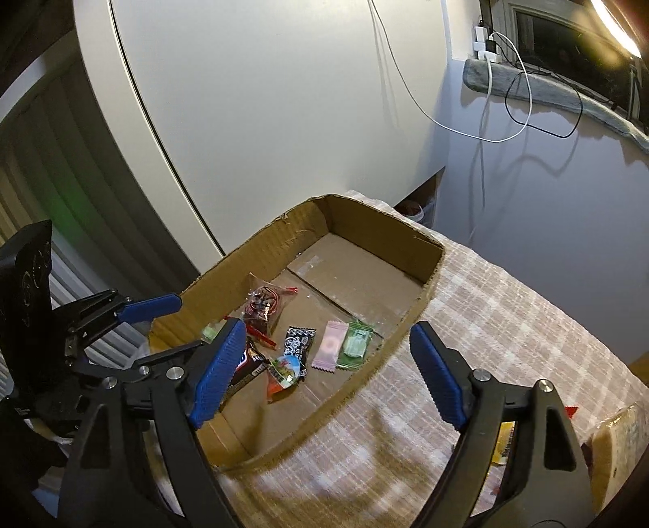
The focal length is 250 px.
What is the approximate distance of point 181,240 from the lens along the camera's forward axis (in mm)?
258

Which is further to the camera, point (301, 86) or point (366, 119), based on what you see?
point (366, 119)

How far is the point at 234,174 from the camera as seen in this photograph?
0.27m

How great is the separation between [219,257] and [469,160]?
646 millimetres

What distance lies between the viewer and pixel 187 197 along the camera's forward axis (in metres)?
0.25

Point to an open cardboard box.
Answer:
[422,301]

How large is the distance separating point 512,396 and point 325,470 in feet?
0.55

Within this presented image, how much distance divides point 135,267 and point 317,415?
0.39 meters

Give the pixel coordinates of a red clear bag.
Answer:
[265, 305]

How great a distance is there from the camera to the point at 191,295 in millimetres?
231

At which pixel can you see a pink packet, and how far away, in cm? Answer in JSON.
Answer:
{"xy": [331, 345], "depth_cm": 22.1}

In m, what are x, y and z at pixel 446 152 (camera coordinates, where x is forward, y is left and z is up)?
(0.589, -0.338, 0.307)

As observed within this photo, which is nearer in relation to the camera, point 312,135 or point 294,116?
point 294,116

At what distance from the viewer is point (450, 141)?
569 mm

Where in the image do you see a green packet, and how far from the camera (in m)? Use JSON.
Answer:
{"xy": [357, 341], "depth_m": 0.220}

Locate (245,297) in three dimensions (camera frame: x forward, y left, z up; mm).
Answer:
(277, 91, -39)

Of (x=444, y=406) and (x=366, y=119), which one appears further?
(x=366, y=119)

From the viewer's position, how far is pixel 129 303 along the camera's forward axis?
155mm

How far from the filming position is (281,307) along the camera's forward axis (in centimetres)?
26.3

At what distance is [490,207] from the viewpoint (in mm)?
587

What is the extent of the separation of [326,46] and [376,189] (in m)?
0.29
